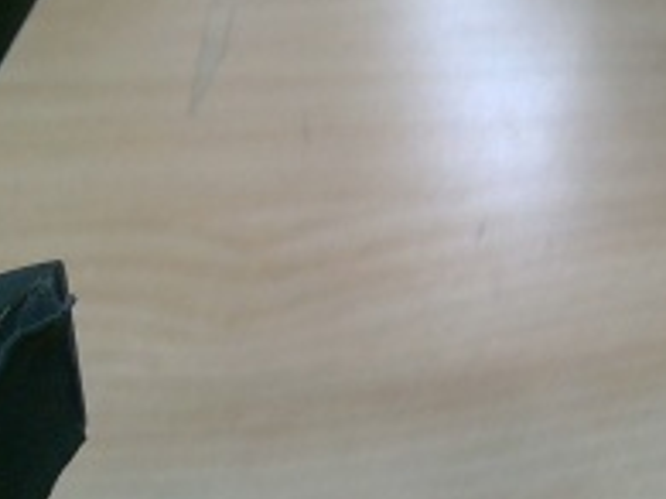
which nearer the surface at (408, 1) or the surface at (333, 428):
The surface at (333, 428)
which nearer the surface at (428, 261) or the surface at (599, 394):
The surface at (599, 394)
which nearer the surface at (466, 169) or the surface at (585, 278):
The surface at (585, 278)
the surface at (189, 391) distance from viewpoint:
15.7 cm
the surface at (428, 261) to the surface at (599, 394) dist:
5.2 cm
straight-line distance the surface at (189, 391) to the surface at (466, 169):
9.9 cm
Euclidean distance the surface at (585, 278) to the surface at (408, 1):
15.8 cm
